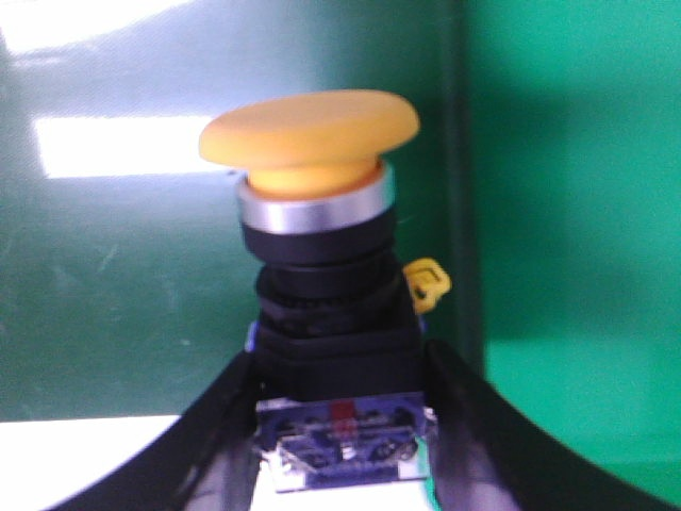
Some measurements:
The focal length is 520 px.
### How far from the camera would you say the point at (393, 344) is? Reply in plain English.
About 10.0 cm.

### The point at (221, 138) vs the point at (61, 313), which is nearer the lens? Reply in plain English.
The point at (221, 138), by the look of it.

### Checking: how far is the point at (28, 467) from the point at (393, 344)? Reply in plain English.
It comes to 18.2 cm.

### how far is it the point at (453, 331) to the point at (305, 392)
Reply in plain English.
Looks like 10.6 cm.

